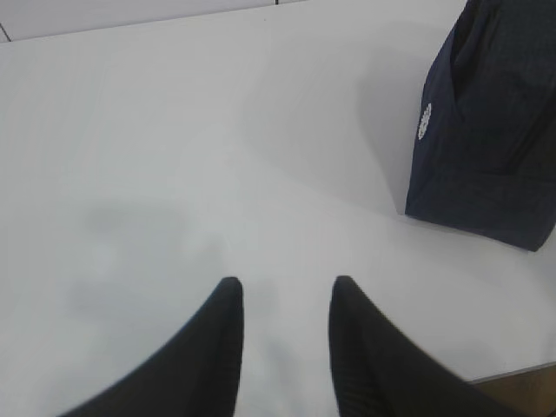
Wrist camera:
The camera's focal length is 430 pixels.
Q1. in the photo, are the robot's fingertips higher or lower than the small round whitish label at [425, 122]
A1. lower

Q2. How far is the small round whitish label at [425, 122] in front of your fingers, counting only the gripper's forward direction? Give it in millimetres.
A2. around 298 mm

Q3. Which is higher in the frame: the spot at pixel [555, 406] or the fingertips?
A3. the fingertips

